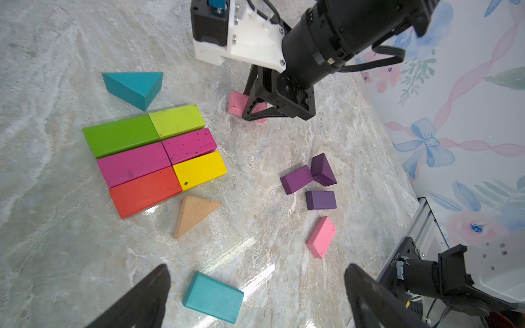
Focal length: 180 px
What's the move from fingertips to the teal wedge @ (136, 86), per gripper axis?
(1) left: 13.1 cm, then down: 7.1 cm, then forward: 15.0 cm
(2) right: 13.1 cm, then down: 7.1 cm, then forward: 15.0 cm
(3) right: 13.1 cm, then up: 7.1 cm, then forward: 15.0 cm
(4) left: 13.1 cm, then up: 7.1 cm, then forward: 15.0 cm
(4)
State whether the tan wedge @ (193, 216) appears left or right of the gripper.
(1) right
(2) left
(2)
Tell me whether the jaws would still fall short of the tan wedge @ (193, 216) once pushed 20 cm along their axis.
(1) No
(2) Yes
(1)
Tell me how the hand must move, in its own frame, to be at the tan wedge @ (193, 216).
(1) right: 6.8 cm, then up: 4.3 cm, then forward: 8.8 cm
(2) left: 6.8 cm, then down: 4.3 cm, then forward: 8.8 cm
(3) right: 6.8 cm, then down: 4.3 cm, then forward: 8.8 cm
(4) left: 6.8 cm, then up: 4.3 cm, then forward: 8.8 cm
(2)
